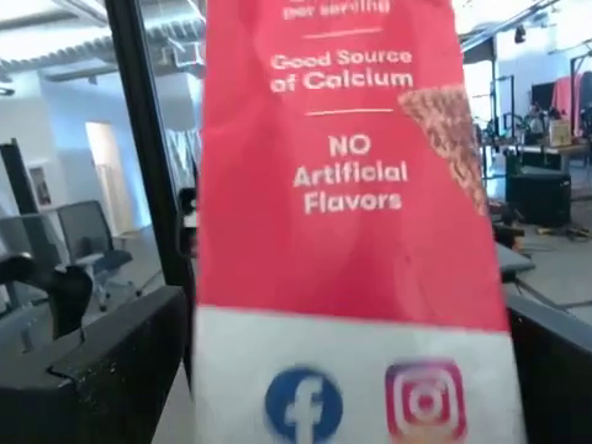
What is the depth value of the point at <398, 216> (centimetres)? 9 centimetres
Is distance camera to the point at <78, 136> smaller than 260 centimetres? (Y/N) N
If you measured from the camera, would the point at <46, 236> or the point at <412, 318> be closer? The point at <412, 318>
